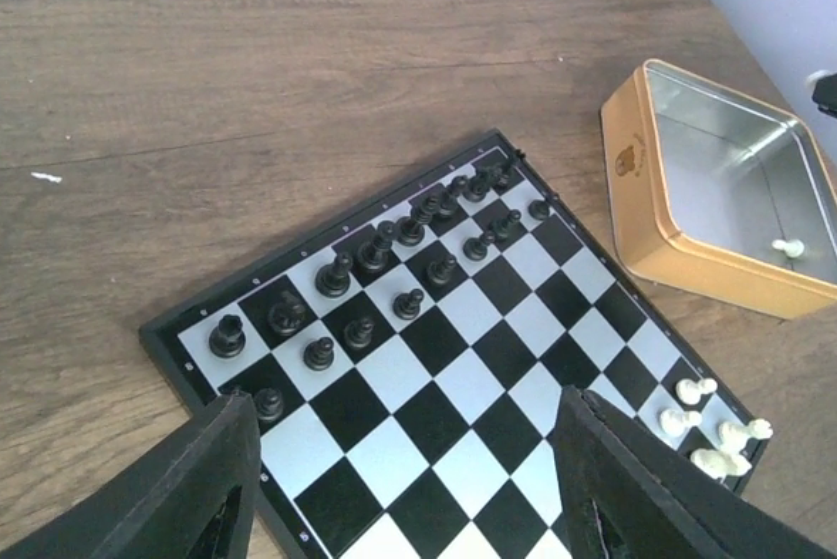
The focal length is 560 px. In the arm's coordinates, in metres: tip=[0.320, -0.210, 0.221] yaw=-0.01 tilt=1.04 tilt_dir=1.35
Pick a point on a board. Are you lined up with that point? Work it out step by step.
Board: pixel (442, 346)
Going straight down, the gripper lands at: (263, 516)
Offset right in the picture ≈ 0.089 m
Offset up in the picture ≈ 0.089 m
Picture right, in the arm's axes = (cos(yaw), sin(yaw)) = (cos(-0.01), sin(-0.01)) = (1.000, -0.010)
Picture up, in the arm's axes = (-sin(yaw), cos(yaw)) = (0.010, 1.000)
Move = offset right × picture right + offset up × picture up = 0.089 × (1.000, -0.010) + 0.089 × (0.010, 1.000) = (0.090, 0.088) m
Goal = tip + move = (0.320, -0.210) + (0.090, 0.088) = (0.410, -0.122) m
Length of the move = √(0.090² + 0.088²) = 0.126 m
Lined up (within 0.02 m)? 0.126 ≥ 0.02, so no
